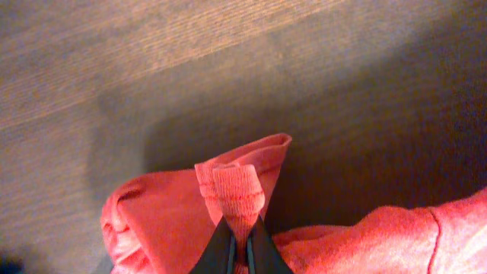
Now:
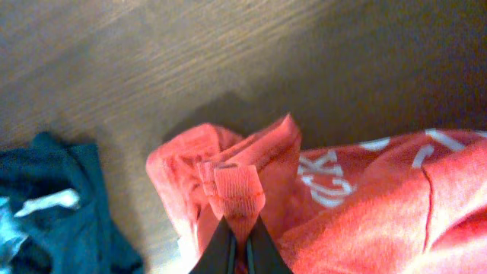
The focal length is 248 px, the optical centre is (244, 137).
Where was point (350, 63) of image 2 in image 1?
[343, 211]
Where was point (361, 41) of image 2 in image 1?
[357, 189]
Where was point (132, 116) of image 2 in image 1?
[74, 237]
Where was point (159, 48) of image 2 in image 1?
[110, 160]
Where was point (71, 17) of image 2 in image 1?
out of view
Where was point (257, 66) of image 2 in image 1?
hidden
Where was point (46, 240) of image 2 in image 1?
out of view
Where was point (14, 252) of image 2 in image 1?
out of view
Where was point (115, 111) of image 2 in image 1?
[49, 229]
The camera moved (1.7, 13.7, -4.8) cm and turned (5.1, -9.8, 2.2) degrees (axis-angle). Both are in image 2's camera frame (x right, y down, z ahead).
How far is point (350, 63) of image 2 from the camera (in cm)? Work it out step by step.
Same point in image 1: (343, 211)
Lens distortion: small
Corrected for the turn = (343, 211) rotated by (-5.1, 9.8, -2.2) degrees = (404, 239)
Parallax in y = 239 - 63 = 176 px
Pixels from centre = 239 - 137 = 102 px
Depth = (focal length * move down - pixels from centre * move ahead) / parallax = (248 * 13.7 - 102 * (-4.8)) / 176 = (3397.6 - (-489.6)) / 176 = 3887.2 / 176 = 22.1 cm
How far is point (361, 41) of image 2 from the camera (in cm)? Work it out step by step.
Same point in image 1: (357, 189)
Lens distortion: small
Corrected for the turn = (357, 189) rotated by (-5.1, 9.8, -2.2) degrees = (420, 213)
Parallax in y = 213 - 41 = 172 px
Pixels from centre = 213 - 137 = 76 px
Depth = (focal length * move down - pixels from centre * move ahead) / parallax = (248 * 13.7 - 76 * (-4.8)) / 172 = (3397.6 - (-364.8)) / 172 = 3762.4 / 172 = 21.9 cm
